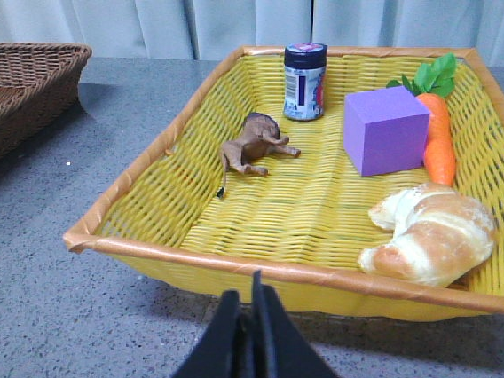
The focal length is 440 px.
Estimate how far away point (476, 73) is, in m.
0.451
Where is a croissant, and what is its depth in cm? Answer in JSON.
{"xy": [444, 228], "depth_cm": 27.7}
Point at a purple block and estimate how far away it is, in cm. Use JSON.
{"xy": [384, 126], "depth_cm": 38.7}
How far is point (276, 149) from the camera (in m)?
0.451
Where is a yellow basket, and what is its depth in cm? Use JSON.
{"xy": [295, 224], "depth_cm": 36.6}
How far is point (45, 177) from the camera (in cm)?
47.0
